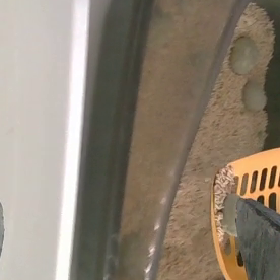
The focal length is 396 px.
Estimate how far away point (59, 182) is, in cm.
19.8
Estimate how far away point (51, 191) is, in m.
0.203
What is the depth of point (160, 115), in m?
0.243
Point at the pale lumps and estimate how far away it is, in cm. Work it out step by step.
Pixel: (243, 53)
Opposite edges: (236, 73), (251, 39)
Span in pixels = sqrt((251 - 236)^2 + (73 - 39)^2) = 37 px
Actual span: about 3.7 cm
Distance from the camera = focal length * actual span / span in pixels = 396 * 3.7 / 37 = 39.6 cm
